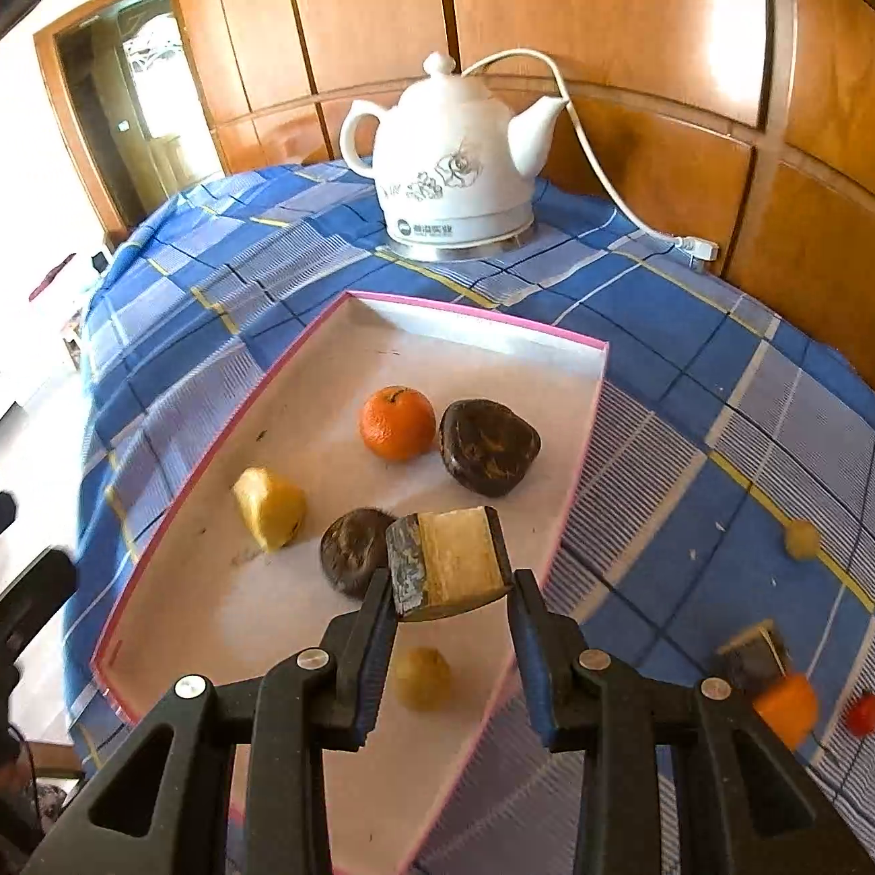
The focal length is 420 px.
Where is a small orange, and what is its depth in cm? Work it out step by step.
Location: (397, 422)
Endpoints: (358, 427), (435, 420)
Size in pixels = sqrt((435 - 358)^2 + (427 - 420)^2) = 77 px
Physical size: about 4.0 cm
Distance = focal length * physical size / size in pixels = 420 * 4.0 / 77 = 21.8 cm
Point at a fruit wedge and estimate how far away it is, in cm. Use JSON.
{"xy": [451, 562], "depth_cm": 10.1}
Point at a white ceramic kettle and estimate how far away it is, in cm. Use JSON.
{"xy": [455, 161], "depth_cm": 26.5}
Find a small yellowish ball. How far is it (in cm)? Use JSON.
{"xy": [421, 676], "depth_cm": 14.6}
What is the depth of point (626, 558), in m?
0.191
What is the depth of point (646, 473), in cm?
21.6
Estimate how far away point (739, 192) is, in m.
0.253
